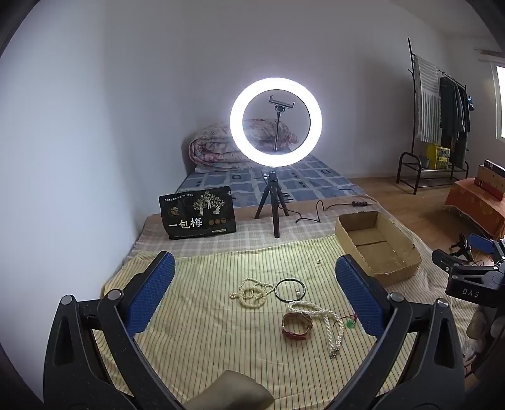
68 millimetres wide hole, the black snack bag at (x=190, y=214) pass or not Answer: No.
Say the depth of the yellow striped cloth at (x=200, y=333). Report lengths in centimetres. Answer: In this image, the depth of the yellow striped cloth at (x=200, y=333) is roughly 30.2 centimetres.
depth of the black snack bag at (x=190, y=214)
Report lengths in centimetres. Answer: The black snack bag at (x=190, y=214) sits 58.9 centimetres from the camera.
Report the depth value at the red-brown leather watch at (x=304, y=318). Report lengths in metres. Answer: The distance between the lens and the red-brown leather watch at (x=304, y=318) is 0.316 metres.
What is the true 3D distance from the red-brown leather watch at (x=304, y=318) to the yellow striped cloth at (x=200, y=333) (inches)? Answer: From the red-brown leather watch at (x=304, y=318) to the yellow striped cloth at (x=200, y=333) it is 8.0 inches.
